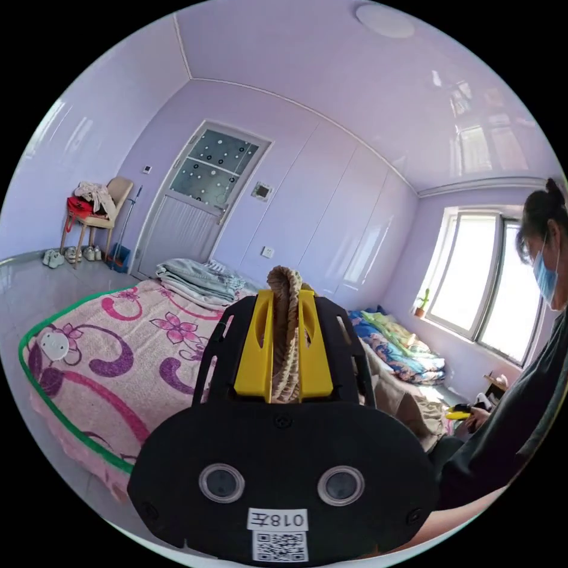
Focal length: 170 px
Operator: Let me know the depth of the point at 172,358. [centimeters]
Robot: 39 centimeters
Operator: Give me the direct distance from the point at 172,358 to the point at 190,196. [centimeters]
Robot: 236 centimeters
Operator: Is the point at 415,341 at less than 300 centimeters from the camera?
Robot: yes
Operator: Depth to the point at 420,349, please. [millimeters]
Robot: 1426 millimeters
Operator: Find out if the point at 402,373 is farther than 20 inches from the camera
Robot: yes
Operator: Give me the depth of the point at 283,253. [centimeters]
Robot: 232 centimeters
